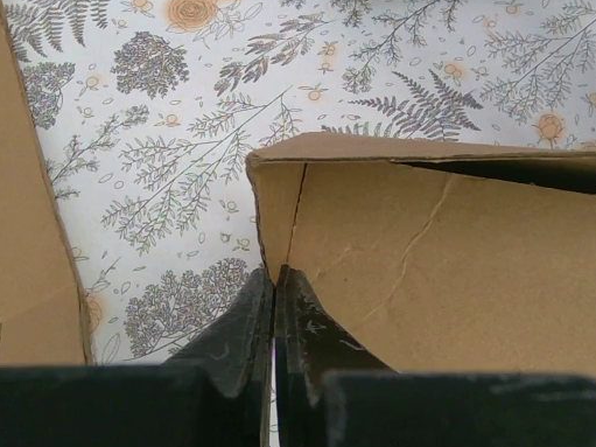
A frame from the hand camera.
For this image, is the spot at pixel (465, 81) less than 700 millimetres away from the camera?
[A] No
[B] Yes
B

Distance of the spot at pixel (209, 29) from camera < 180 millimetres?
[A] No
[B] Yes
A

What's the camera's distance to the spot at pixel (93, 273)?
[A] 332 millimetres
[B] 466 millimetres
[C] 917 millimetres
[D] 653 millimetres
A

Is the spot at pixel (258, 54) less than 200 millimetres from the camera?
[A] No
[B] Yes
A

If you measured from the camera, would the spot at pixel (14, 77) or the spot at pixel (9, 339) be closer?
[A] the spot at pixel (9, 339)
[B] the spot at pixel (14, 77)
A

